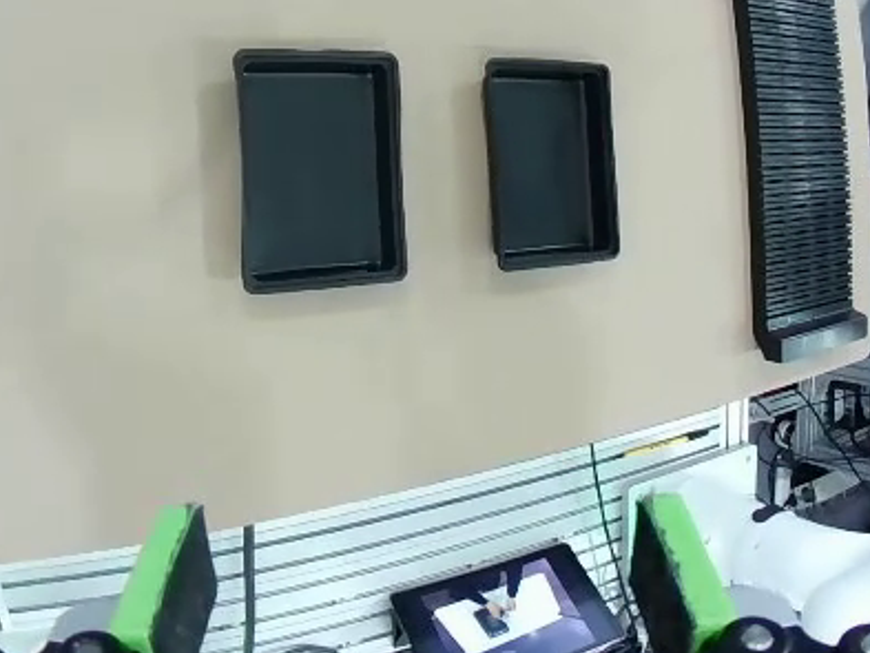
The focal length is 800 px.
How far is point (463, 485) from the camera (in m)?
0.893
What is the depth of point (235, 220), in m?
0.626
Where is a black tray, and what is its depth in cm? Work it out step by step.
Position in the image: (319, 111)
Edge pixels: (243, 172), (400, 167)
Apparent span = sqrt((400 - 243)^2 + (172 - 167)^2) = 157 px
Physical span ≈ 13.0 cm
Distance = focal length * physical span / apparent span = 800 * 13.0 / 157 = 66.2 cm
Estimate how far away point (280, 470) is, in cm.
65.7
